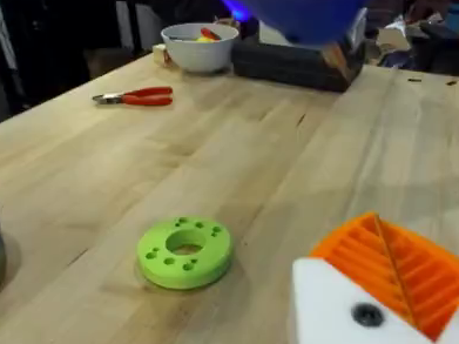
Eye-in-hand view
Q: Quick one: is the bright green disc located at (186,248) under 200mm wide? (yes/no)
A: yes
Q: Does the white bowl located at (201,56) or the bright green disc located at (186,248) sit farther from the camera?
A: the white bowl
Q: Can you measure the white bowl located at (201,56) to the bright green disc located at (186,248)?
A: around 50.6cm
